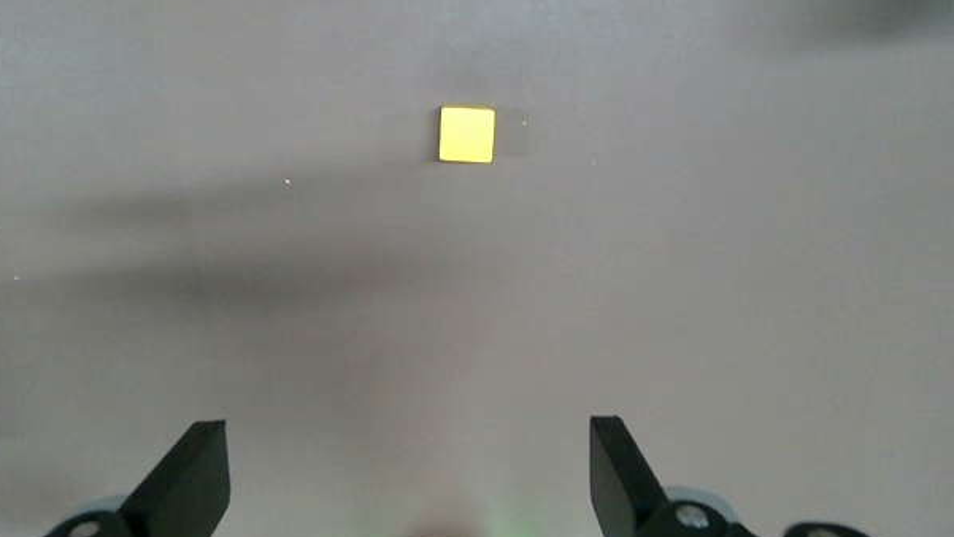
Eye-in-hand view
Shift needed to aim at the small yellow block located at (465, 127), excluding any forward motion? In centimeters, please. Use a full sentence. -> In the wrist camera view, aligning the jaws with the small yellow block located at (465, 127) takes a move of 2.9 cm right and 8.4 cm up.
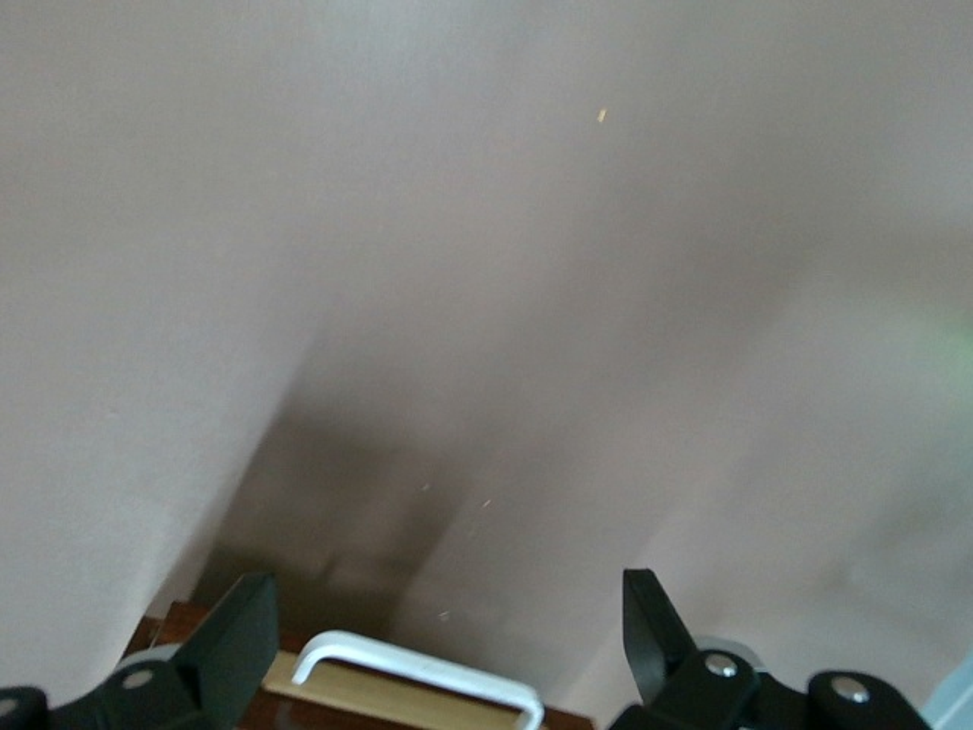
Shift needed to aim at the handle located at (332, 645), excluding any forward motion? In centimeters, please. Use a full sentence. -> In the wrist camera view, aligning the jaws with the handle located at (332, 645) takes a move of 8.0 cm left and 12.2 cm down.
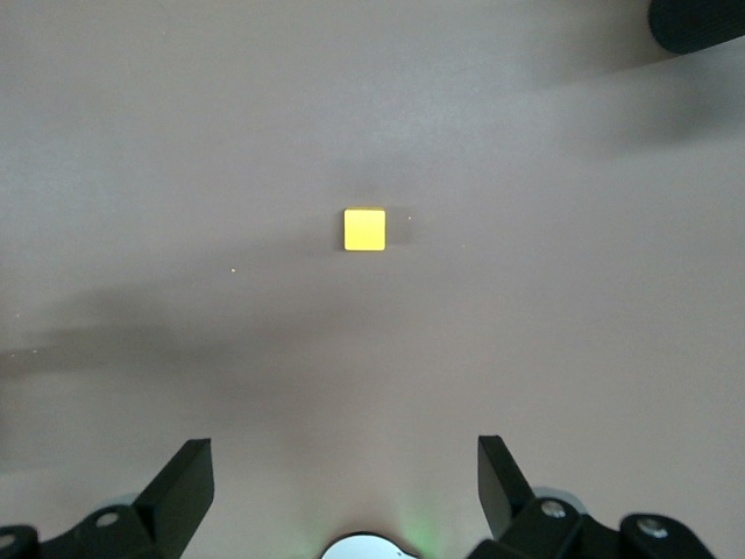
Shift needed to aim at the small yellow block located at (363, 221), excluding any forward motion? In centimeters, please. Use a full sentence. -> In the wrist camera view, aligning the jaws with the small yellow block located at (363, 221) takes a move of 0.1 cm right and 8.7 cm up.
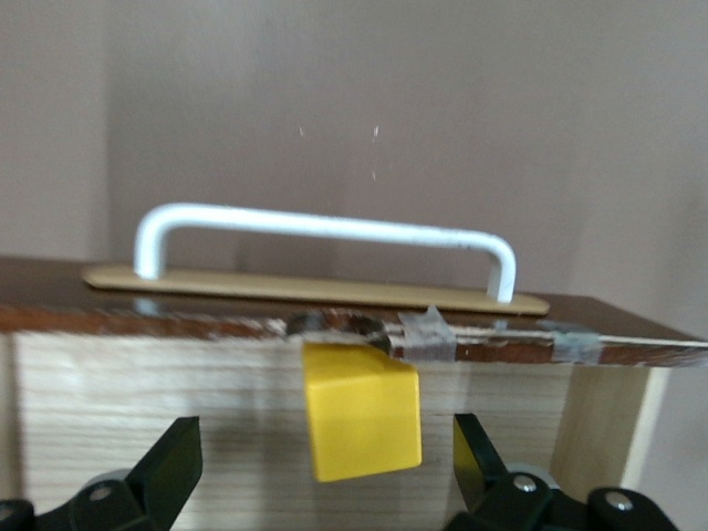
Shift needed to aim at the handle located at (166, 218), excluding any forward motion? In centimeters, please. Use a full sentence. -> In the wrist camera view, aligning the jaws with the handle located at (166, 218) takes a move of 6.4 cm left and 7.8 cm up.
